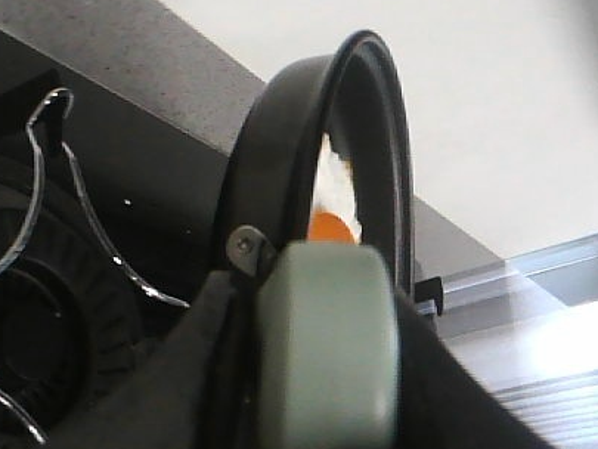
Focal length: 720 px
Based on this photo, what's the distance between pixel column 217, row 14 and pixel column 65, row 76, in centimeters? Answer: Looks like 16.8 cm.
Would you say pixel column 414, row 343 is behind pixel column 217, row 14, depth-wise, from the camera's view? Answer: No
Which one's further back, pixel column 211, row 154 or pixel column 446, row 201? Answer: I'd go with pixel column 446, row 201.
